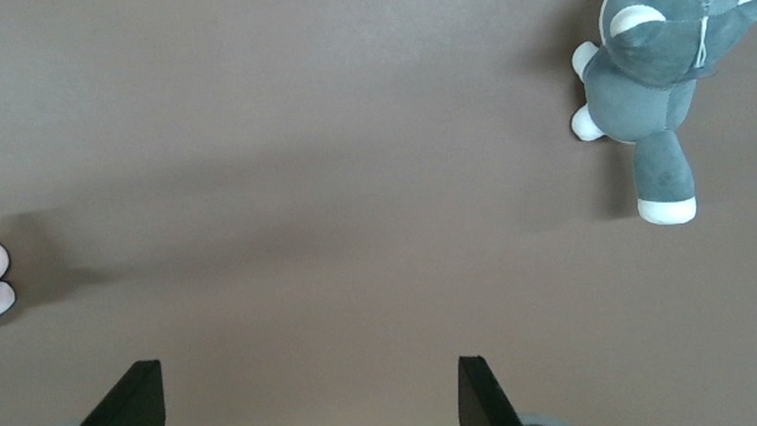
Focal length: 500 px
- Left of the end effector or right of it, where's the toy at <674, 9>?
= right
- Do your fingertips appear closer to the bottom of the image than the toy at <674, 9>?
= yes
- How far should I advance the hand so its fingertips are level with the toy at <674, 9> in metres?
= 0.272
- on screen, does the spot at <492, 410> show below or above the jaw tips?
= below
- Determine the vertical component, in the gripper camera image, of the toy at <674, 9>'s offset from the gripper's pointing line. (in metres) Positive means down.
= -0.175
